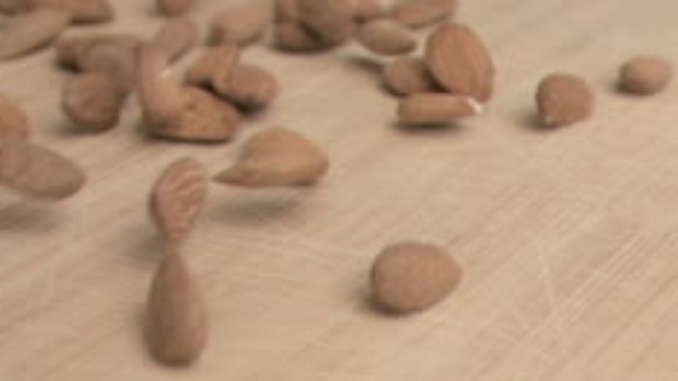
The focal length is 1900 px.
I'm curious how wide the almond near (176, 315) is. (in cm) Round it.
1cm, roughly.
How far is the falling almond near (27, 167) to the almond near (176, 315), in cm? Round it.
Close to 6cm.
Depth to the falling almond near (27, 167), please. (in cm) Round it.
Its depth is about 37cm.
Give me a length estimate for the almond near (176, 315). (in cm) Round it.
I'd guess 2cm.
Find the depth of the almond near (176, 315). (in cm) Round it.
I'd say 33cm.
